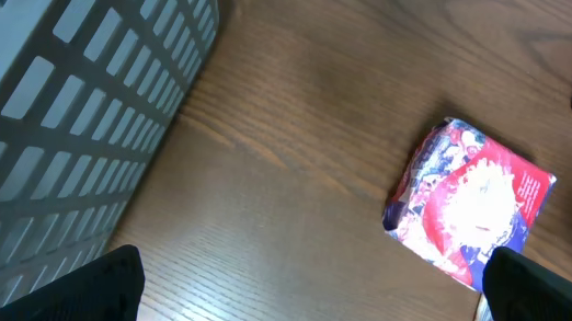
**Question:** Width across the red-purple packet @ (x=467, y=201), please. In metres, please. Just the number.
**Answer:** 0.122

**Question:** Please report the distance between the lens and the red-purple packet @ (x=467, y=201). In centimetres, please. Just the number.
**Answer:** 32.2

